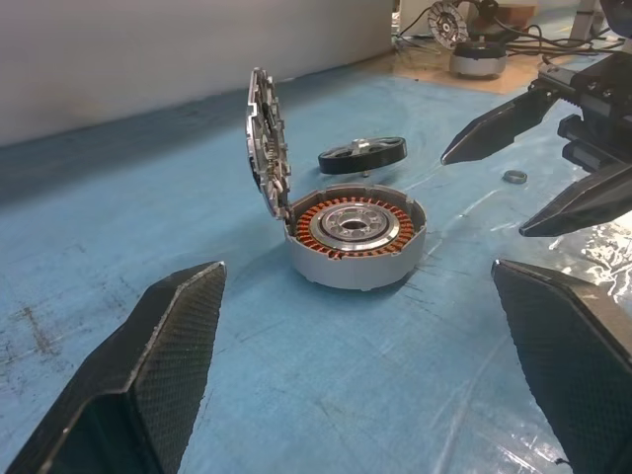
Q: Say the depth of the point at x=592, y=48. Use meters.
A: 0.703 meters
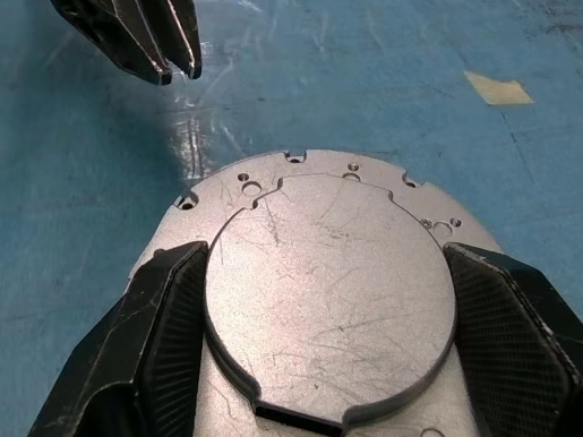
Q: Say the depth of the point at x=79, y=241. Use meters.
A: 0.157 meters
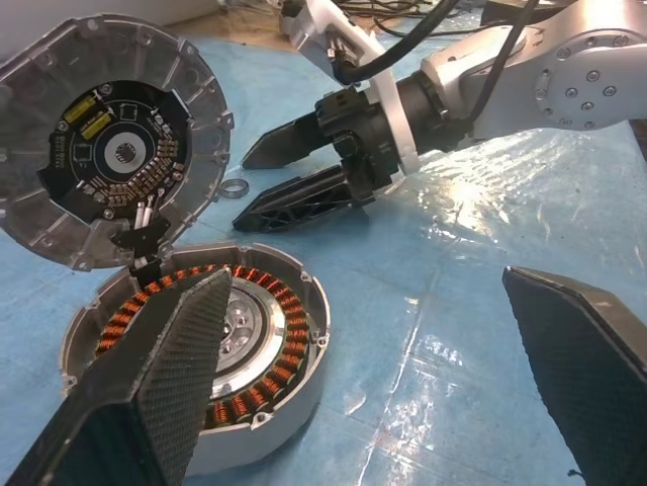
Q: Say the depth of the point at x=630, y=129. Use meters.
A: 0.364 meters
